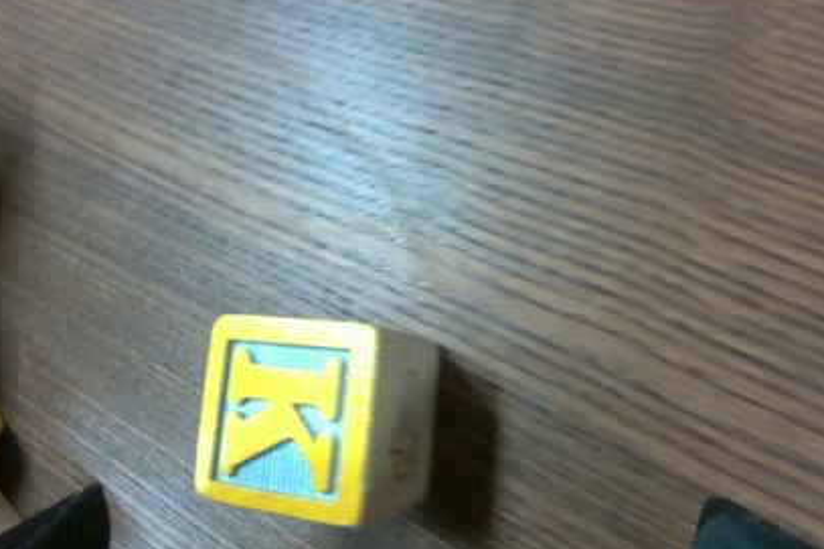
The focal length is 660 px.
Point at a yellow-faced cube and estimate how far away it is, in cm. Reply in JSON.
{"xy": [318, 383], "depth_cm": 10.0}
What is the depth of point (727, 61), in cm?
11.4
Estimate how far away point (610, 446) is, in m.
0.11
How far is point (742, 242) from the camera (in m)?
0.11
